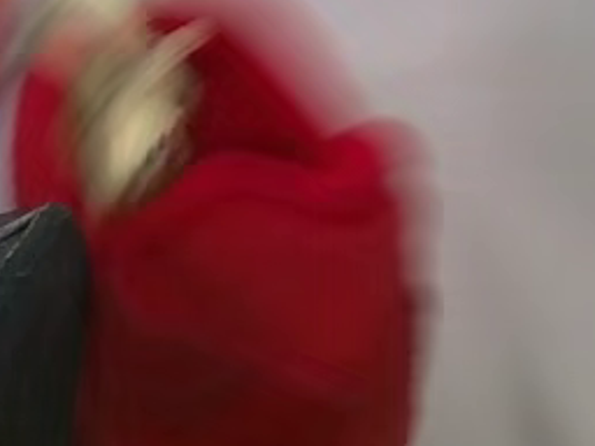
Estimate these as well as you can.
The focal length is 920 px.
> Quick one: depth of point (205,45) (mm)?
The depth is 123 millimetres.
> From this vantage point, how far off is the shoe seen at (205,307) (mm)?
I'd say 100 millimetres.
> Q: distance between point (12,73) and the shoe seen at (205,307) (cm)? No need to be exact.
5 centimetres or so.
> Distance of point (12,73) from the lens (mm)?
Its depth is about 129 millimetres.
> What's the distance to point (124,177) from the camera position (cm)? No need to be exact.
Around 11 centimetres.
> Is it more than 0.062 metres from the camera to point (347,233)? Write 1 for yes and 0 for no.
1
